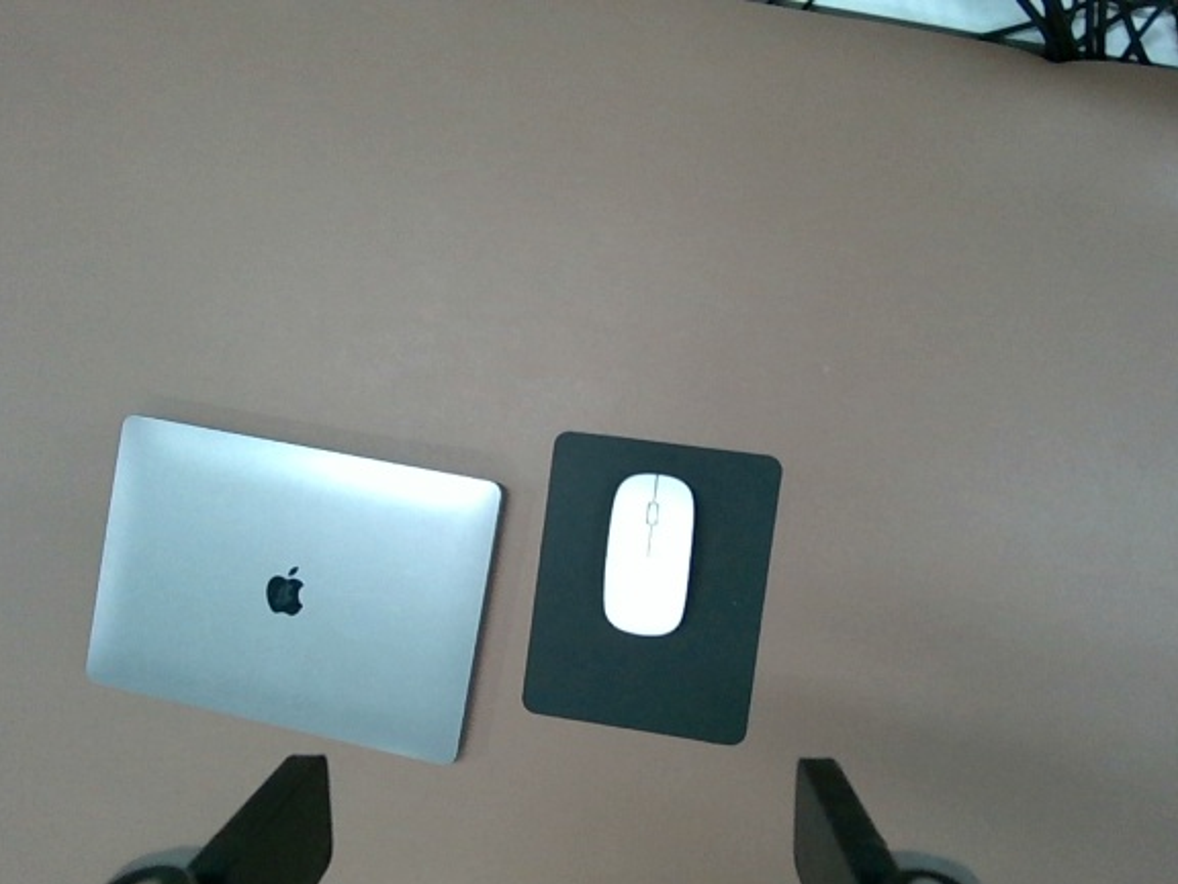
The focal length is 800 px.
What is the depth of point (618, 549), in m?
0.564
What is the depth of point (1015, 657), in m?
0.543
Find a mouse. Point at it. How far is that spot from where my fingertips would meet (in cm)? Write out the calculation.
Where the fingertips would meet: pixel (562, 799), depth ≈ 16.4 cm
Mouse: pixel (653, 516), depth ≈ 56.0 cm
Forward = object depth - fingertip depth = 56.0 - 16.4 = 39.6 cm
Right of the fingertips ≈ 4.0 cm
Down from the fingertips ≈ -5.0 cm
Straight-line distance = sqrt(forward^2 + right^2 + down^2) = sqrt(39.6^2 + 4.0^2 + (-5.0)^2) = 40.1 cm
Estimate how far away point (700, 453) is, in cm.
56.4
